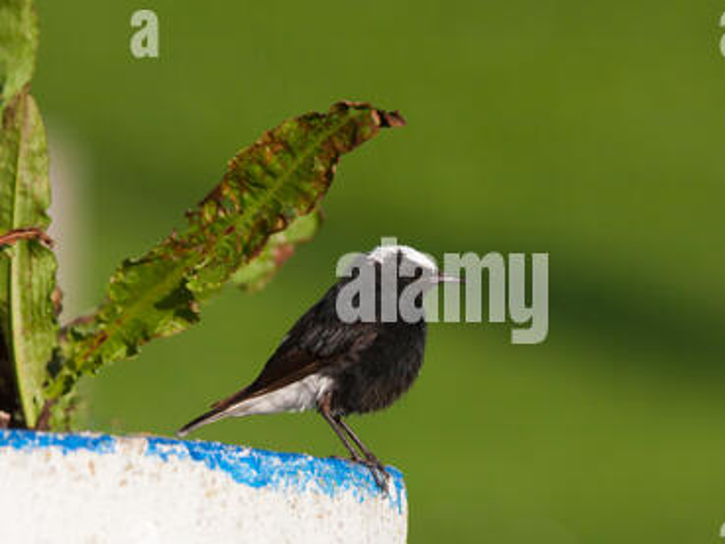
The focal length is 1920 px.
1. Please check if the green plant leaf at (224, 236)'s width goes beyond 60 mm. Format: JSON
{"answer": false}
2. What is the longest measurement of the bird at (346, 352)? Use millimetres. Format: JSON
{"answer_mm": 159}
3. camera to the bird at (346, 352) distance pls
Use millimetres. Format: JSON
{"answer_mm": 986}
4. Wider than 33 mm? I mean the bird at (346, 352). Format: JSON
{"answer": true}
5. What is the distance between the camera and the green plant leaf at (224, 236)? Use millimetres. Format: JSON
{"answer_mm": 881}
